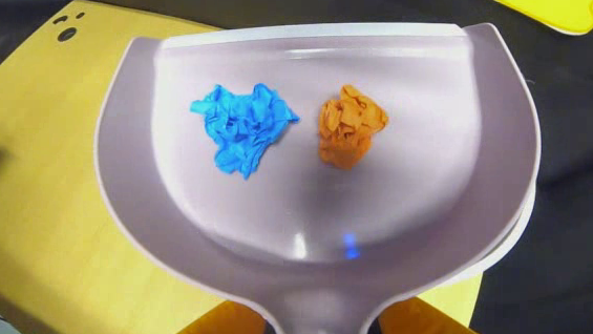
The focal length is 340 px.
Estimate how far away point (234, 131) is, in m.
0.150
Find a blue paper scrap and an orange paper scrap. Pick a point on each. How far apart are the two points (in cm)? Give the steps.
Blue paper scrap: at (250, 118), depth ≈ 15.3 cm
Orange paper scrap: at (353, 118), depth ≈ 14.9 cm
Gap across the image ≈ 4.7 cm
Depth gap = 15.3 − 14.9 = 0.4 cm
Total distance = √(gap across the image² + depth gap²) = √(4.7² + 0.4²) = 4.7 cm
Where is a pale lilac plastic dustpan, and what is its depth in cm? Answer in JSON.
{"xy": [315, 242], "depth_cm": 13.3}
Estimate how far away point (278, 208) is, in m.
0.140
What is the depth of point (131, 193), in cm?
12.4
